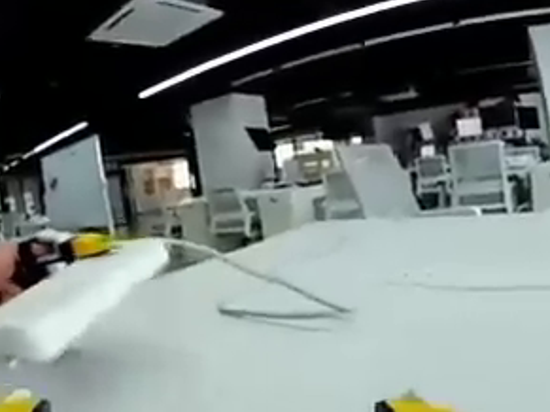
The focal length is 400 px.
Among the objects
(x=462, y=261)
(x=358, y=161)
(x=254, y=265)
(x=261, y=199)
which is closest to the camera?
(x=462, y=261)

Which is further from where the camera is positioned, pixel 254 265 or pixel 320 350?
pixel 254 265

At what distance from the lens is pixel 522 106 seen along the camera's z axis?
16.144 feet

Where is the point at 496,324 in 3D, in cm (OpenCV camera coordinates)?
(23.1, 11.5, 35.1)

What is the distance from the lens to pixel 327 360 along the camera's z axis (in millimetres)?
342

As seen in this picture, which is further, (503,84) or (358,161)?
(503,84)

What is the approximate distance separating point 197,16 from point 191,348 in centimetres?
355.2

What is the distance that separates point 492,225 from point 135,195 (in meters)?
4.788

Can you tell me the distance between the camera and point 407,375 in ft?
0.954

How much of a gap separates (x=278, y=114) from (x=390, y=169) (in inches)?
152.32

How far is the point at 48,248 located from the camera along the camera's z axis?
314 mm

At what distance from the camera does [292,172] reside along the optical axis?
5.463 meters

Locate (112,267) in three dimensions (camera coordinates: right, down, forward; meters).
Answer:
(-0.113, 0.043, 0.261)

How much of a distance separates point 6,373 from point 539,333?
21.73 inches

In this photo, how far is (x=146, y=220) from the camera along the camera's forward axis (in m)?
5.027

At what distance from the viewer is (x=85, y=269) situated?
0.271m

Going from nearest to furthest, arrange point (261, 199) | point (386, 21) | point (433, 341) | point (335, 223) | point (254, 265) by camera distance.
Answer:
point (433, 341) → point (254, 265) → point (335, 223) → point (261, 199) → point (386, 21)

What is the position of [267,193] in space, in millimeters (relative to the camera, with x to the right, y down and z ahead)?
(-74, -122, 3957)

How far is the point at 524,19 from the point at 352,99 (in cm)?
290.0

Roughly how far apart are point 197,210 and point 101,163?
214.4cm

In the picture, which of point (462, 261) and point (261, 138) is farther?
point (261, 138)

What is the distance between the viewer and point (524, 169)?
2.722 m

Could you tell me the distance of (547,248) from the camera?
567mm
